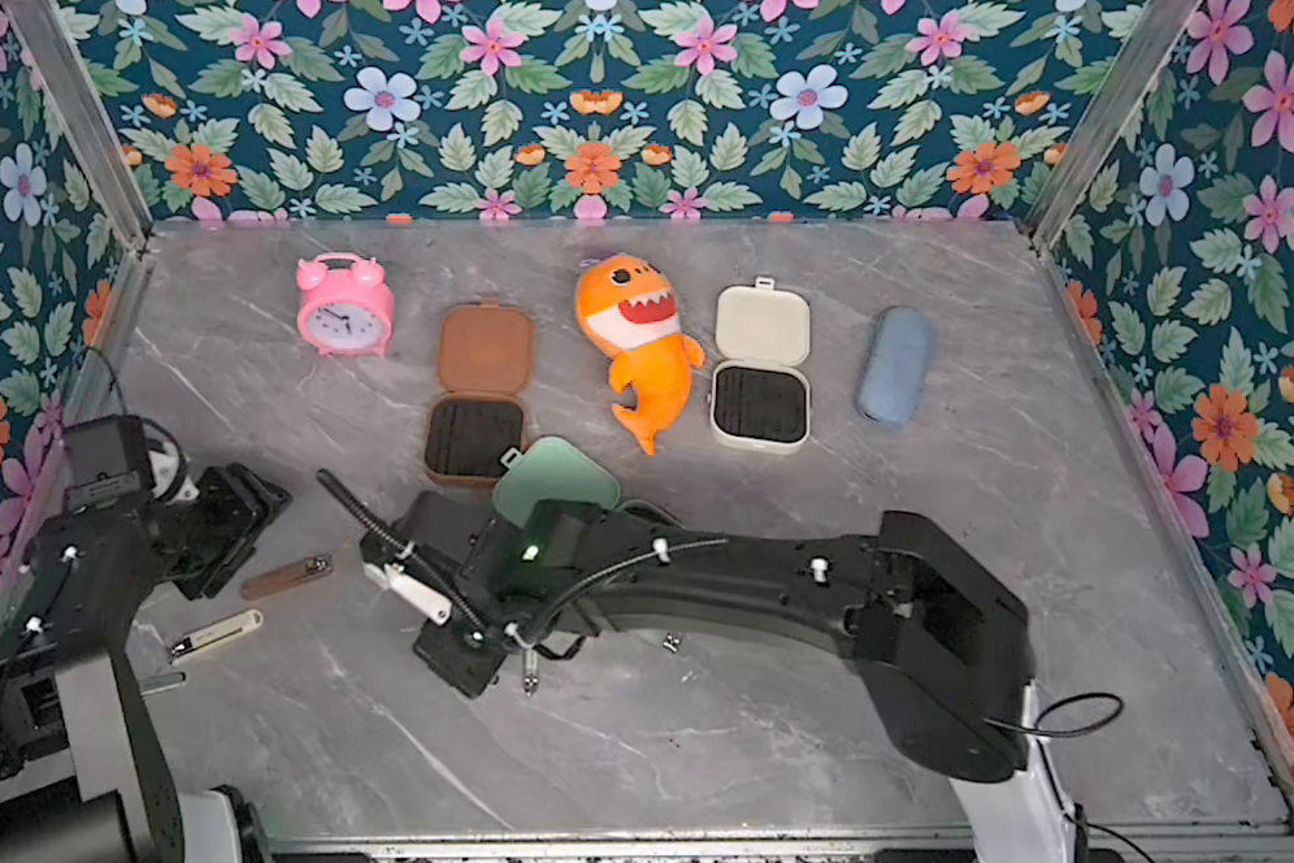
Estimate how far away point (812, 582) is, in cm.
51.3
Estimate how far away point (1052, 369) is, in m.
1.091
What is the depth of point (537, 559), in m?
0.611
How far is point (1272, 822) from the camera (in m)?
0.812
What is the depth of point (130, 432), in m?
0.747
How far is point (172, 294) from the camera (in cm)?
116.8
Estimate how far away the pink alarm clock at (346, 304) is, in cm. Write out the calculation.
Actual size ≈ 10.3 cm
Endpoints: (298, 307), (393, 302)
Size in pixels = √((393 − 298)² + (307 − 302)²) = 95 px
Focal length ≈ 950 px
Distance from the camera = focal length × actual size ÷ size in pixels = 950 × 10.3 ÷ 95 = 103.0 cm
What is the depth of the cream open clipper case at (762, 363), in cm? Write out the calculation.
Actual size ≈ 10.7 cm
Endpoints: (715, 363), (810, 363)
Size in pixels = 810 − 715 = 95 px
Distance from the camera = focal length × actual size ÷ size in pixels = 950 × 10.7 ÷ 95 = 107.0 cm
